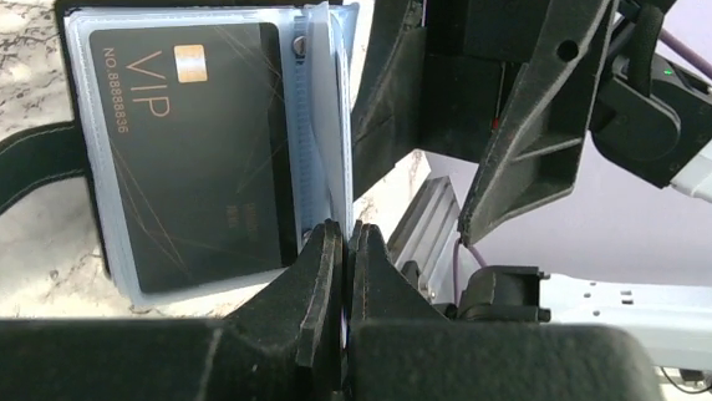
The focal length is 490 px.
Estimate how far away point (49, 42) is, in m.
0.232
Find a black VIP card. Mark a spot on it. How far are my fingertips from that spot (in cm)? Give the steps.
Where the fingertips would meet: pixel (350, 236), depth: about 14.9 cm
Black VIP card: pixel (189, 94), depth: about 14.5 cm
Ahead = object depth - fingertip depth = 14.5 - 14.9 = -0.4 cm
Right of the fingertips: about -4.8 cm
Down from the fingertips: about -4.3 cm
Distance = sqrt(ahead^2 + right^2 + down^2) = sqrt((-0.4)^2 + (-4.8)^2 + (-4.3)^2) = 6.5 cm
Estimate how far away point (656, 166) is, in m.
0.288
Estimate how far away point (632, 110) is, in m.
0.267
